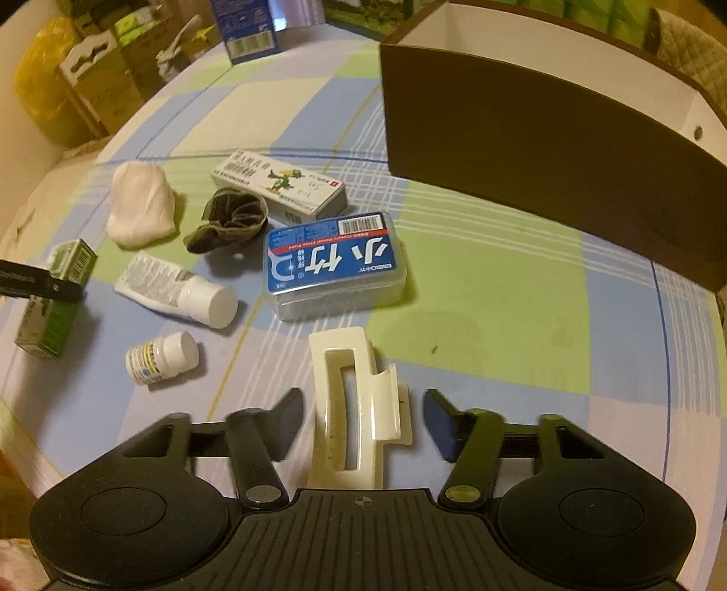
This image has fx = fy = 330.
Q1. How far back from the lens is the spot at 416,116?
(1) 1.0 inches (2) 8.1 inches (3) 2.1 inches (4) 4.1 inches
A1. 2

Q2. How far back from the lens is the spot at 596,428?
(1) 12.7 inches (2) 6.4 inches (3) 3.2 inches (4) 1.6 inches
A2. 2

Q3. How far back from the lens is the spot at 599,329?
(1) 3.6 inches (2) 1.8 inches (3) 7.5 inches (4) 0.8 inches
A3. 3

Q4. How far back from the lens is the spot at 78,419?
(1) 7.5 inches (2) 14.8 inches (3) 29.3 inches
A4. 1

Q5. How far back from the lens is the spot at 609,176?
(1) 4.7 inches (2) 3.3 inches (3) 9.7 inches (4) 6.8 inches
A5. 4

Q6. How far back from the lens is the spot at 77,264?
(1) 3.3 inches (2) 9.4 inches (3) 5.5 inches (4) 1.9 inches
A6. 2

